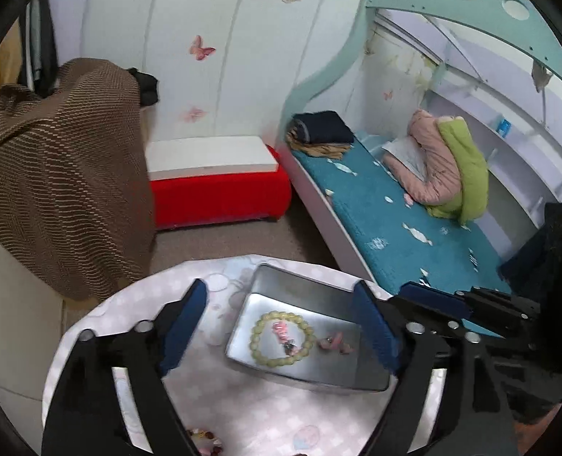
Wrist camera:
closer to viewer pixel [271, 208] vs the open metal tin at [298, 291]: The open metal tin at [298, 291].
pixel [284, 85] vs the pink charm at [280, 331] depth delta: 807 mm.
depth reading for pixel [248, 324]: 223 mm.
pixel [306, 378] or pixel [338, 39] nearer camera: Pixel [306, 378].
pixel [224, 135] observed depth: 1151 mm.
